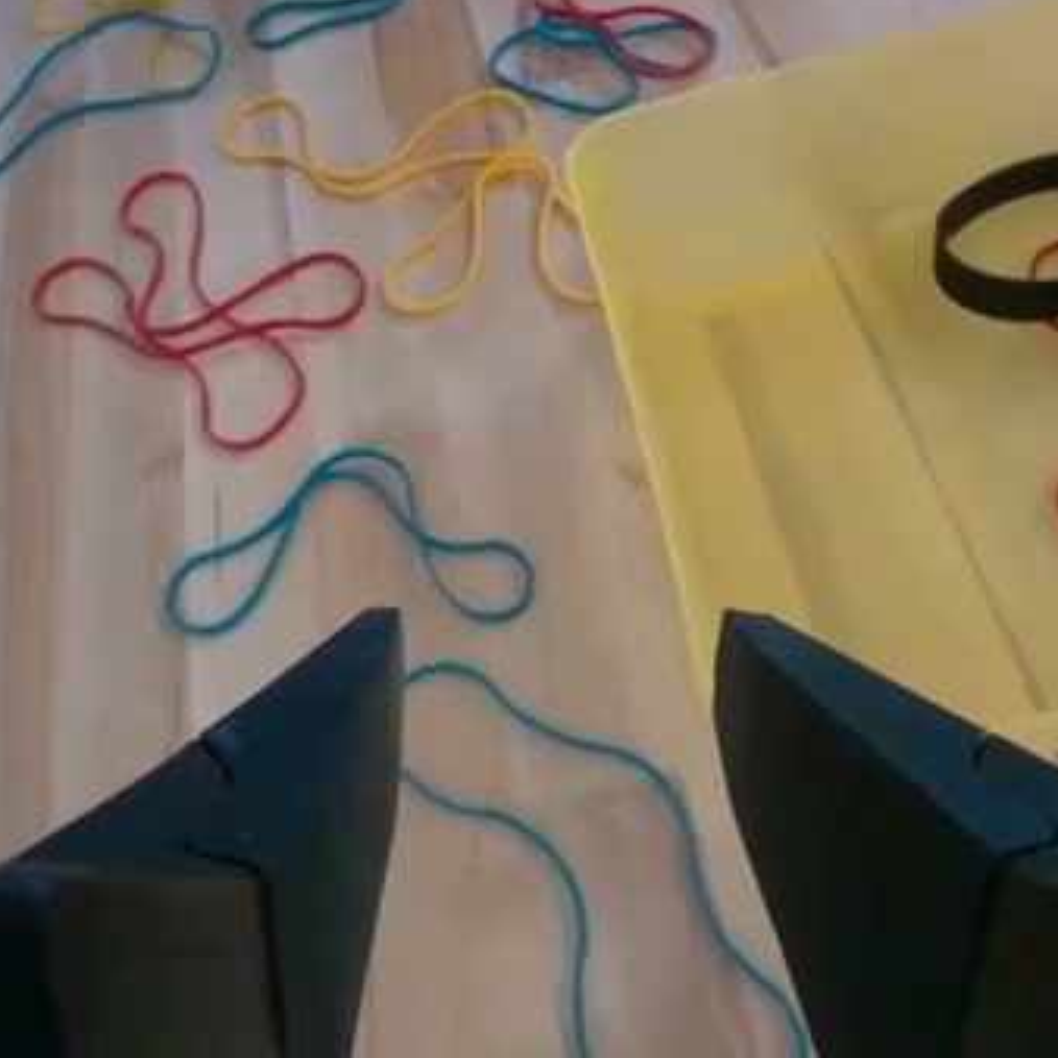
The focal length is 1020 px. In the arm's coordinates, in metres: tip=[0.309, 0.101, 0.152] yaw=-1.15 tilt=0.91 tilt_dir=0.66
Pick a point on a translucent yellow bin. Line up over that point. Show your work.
Translucent yellow bin: pixel (871, 421)
Spot straight below the gripper: (720, 883)
Offset right in the image ~ 0.056 m
Offset up in the image ~ 0.124 m
Image right, in the arm's axes = (cos(yaw), sin(yaw)) = (cos(-1.15), sin(-1.15)) = (0.408, -0.913)
Image up, in the arm's axes = (-sin(yaw), cos(yaw)) = (0.913, 0.408)
Move = offset right * image right + offset up * image up = 0.056 * (0.408, -0.913) + 0.124 * (0.913, 0.408) = (0.136, -0.001) m
Target = tip + move = (0.309, 0.101) + (0.136, -0.001) = (0.445, 0.100) m
Distance to move = sqrt(0.136**2 + (-0.001)**2) = 0.136 m
Lined up to begin with (within 0.02 m)? 0.136 >= 0.02, so no
